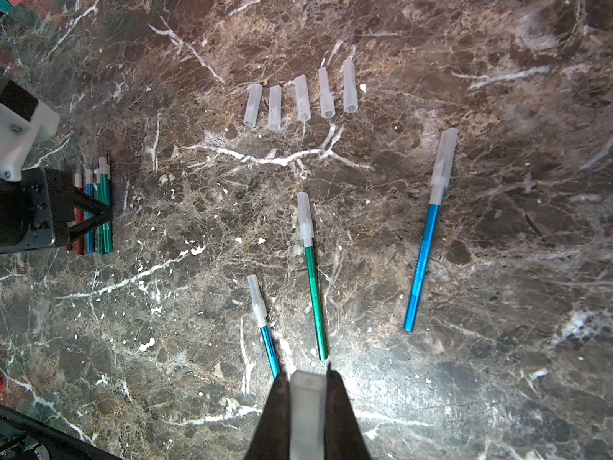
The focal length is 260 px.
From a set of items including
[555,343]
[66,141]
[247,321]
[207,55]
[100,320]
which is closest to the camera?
[555,343]

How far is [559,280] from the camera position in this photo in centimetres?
17.5

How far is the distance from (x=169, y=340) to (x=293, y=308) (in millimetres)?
169

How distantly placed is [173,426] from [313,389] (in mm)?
309

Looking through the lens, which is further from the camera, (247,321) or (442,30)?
(247,321)

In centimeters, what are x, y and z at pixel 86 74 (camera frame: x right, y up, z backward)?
(-34.4, 22.6, -40.3)

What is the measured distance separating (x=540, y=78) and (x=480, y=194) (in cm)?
8.5

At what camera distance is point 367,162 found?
230 millimetres

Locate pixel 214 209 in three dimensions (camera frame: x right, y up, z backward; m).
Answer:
(-0.104, 0.022, -0.291)

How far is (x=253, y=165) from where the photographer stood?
275 mm

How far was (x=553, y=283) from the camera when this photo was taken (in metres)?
0.176

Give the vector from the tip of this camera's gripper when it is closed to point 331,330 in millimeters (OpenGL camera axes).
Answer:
(23, -32, -137)

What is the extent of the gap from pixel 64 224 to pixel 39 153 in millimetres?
337

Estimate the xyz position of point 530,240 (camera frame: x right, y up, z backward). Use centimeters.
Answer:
(15.7, -0.7, -18.3)

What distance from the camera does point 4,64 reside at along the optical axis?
51.4cm

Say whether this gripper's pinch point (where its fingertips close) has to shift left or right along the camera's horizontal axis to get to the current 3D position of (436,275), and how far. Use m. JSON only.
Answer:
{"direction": "right", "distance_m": 0.103}

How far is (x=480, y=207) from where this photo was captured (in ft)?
0.641

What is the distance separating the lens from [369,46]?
0.236 meters

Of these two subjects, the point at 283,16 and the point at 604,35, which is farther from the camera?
the point at 283,16

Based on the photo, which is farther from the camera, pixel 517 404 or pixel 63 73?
pixel 63 73

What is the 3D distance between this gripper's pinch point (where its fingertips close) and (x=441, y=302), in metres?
0.149

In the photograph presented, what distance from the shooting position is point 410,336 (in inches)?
8.13

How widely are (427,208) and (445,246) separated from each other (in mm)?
31

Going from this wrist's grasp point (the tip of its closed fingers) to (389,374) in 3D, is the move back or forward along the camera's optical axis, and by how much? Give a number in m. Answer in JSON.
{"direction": "forward", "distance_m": 0.116}

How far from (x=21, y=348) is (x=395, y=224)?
628 millimetres

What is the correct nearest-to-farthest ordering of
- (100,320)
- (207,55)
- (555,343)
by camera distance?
(555,343) → (207,55) → (100,320)

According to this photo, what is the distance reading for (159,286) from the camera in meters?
0.315
